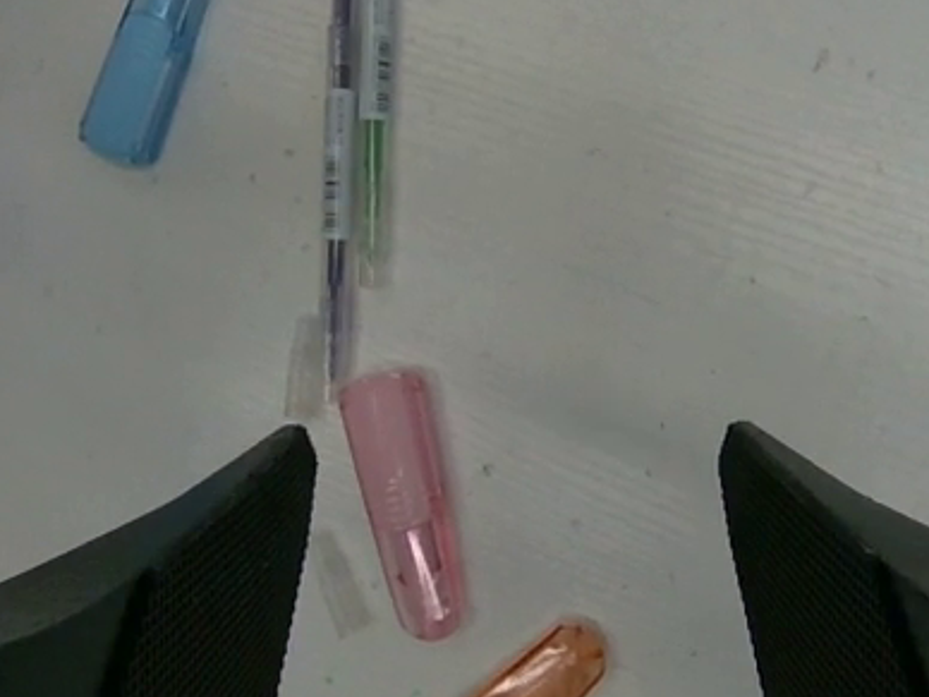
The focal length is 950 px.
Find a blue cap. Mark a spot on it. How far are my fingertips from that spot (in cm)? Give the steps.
Where the fingertips would meet: pixel (517, 430), depth ≈ 14.9 cm
Blue cap: pixel (132, 104), depth ≈ 30.8 cm
Forward = object depth - fingertip depth = 30.8 - 14.9 = 15.9 cm
Right of the fingertips ≈ -12.8 cm
Down from the fingertips ≈ -8.8 cm
Total distance = √(forward² + right² + down²) = √(15.9² + (-12.8)² + (-8.8)²) = 22.2 cm
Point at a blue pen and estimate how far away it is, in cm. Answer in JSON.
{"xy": [341, 32], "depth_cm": 30.1}
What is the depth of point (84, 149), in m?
0.33
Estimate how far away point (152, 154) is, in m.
0.32
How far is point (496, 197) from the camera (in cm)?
29.7
